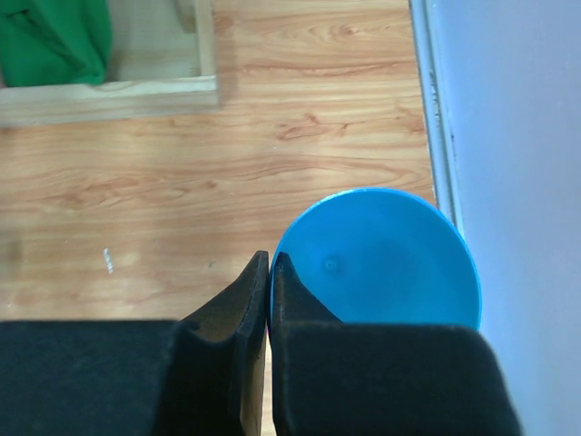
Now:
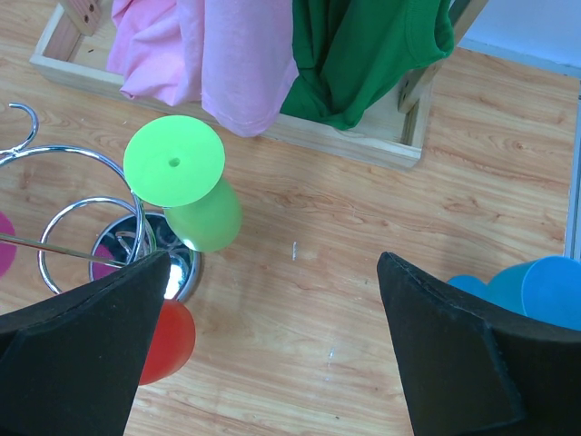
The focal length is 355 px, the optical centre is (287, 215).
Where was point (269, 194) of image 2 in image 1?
[50, 201]
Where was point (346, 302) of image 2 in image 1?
[193, 297]
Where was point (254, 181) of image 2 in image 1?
[23, 190]
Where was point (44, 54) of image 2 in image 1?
out of view
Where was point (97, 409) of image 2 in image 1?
on the gripper
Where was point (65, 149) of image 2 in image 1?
out of view
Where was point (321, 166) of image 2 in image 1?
[108, 139]
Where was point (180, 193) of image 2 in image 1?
out of view
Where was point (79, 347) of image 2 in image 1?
on the gripper
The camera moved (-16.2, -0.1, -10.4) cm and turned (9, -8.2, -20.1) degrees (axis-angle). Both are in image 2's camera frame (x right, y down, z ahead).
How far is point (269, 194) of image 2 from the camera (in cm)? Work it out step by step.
Match in image 1: (50, 201)
Lens distortion: small
With the camera's turn undone = (50, 201) rotated by (-9, 8.2, 20.1) degrees = (127, 189)
Disparity in x = 127 − 269 = -142 px
Pixels from centre = 127 − 287 = -160 px
Depth = (focal length × move right − pixels from centre × move ahead) ÷ disparity = (355 × (-16.2) − (-160) × (-10.4)) ÷ (-142) = (-5751 − 1664) ÷ (-142) = -7415 ÷ (-142) = 52.2 cm
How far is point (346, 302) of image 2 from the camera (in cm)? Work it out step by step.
Match in image 1: (193, 297)
Lens distortion: small
With the camera's turn undone = (193, 297) rotated by (-9, 8.2, 20.1) degrees = (210, 324)
Disparity in x = 210 − 346 = -136 px
Pixels from centre = 210 − 287 = -77 px
Depth = (focal length × move right − pixels from centre × move ahead) ÷ disparity = (355 × (-16.2) − (-77) × (-10.4)) ÷ (-136) = (-5751 − 800.8) ÷ (-136) = -6551.8 ÷ (-136) = 48.2 cm
